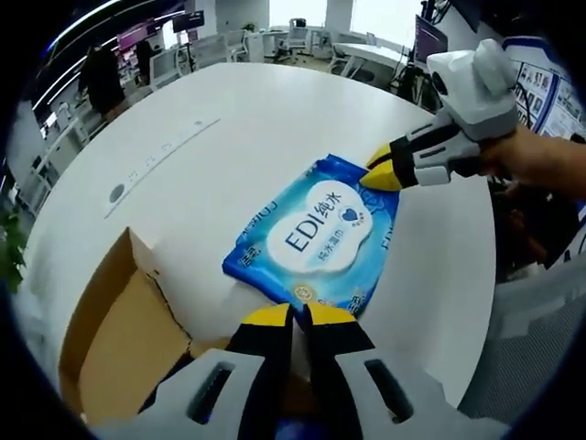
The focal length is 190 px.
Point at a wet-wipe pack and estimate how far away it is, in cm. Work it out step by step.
Location: (316, 245)
Endpoints: (267, 205), (381, 270)
Apparent size = √((381 - 267)² + (270 - 205)²) = 131 px
Real size ≈ 11.8 cm
Distance = focal length · real size / apparent size = 190 · 11.8 / 131 = 17.1 cm
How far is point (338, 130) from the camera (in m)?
0.312
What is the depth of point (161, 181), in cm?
23.8
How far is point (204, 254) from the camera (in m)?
0.184
